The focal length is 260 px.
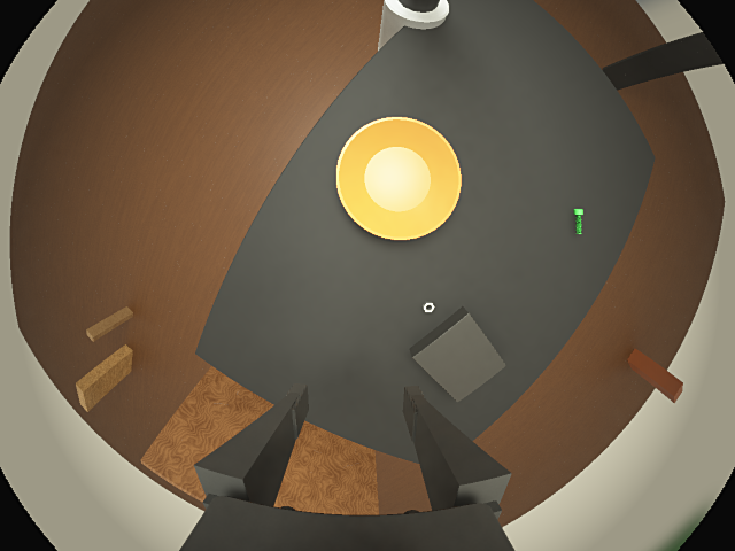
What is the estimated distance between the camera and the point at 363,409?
0.376 metres

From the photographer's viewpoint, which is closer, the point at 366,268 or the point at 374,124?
the point at 374,124

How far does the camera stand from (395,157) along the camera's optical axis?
0.910 feet

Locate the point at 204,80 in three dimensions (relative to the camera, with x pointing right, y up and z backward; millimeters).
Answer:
(-865, 1036, -899)

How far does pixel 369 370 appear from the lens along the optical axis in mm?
355

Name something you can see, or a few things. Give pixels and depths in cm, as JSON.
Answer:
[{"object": "box", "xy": [457, 355], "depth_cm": 32.4}, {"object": "plate", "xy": [399, 178], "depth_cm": 28.4}, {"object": "bolt", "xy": [578, 219], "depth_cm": 29.3}, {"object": "nut", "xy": [430, 309], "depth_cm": 32.8}]

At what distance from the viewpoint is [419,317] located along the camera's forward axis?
1.099 ft

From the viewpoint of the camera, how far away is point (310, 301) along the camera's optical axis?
12.80 inches

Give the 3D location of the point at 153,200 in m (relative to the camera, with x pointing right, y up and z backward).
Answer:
(-1.206, 0.424, -1.057)

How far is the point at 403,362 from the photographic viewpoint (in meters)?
0.353

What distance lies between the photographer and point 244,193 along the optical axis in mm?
1083

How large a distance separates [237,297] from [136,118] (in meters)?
1.688

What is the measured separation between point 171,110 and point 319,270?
1.500 m

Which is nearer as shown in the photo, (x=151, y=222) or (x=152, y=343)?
(x=151, y=222)

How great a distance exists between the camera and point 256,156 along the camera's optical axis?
1039 millimetres

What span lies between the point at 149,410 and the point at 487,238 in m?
2.690

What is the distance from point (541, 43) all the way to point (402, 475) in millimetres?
2476

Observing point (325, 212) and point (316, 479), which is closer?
point (325, 212)
